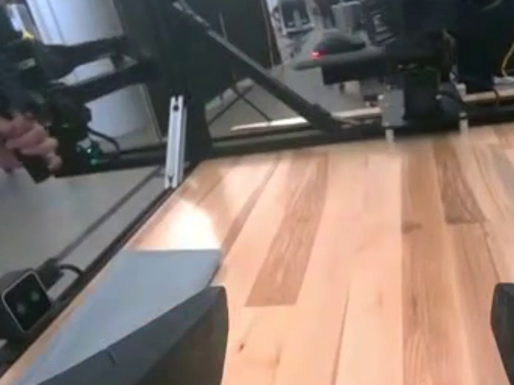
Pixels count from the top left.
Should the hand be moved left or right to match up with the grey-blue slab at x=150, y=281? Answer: left
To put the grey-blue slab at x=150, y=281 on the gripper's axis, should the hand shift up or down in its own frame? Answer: down
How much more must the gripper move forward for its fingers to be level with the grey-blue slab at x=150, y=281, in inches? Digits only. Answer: 12.2
